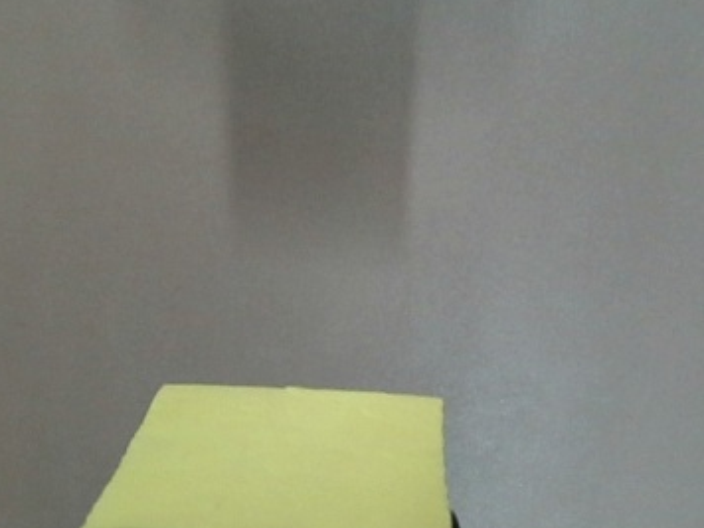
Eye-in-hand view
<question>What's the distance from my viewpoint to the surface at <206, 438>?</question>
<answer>About 15.1 centimetres from the camera.</answer>
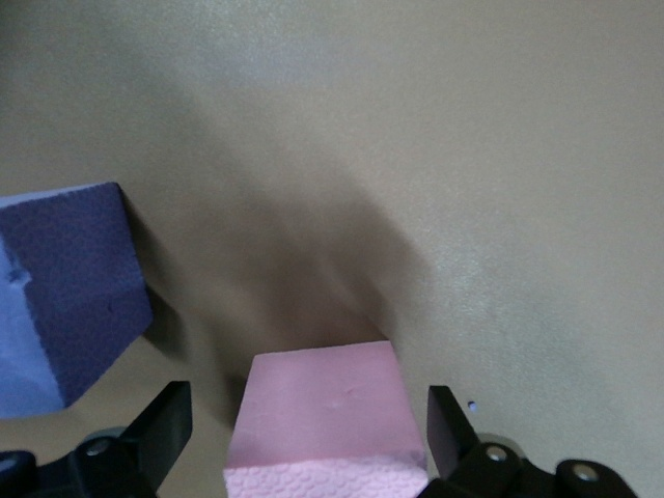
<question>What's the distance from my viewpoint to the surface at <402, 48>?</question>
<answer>About 14.1 centimetres from the camera.</answer>
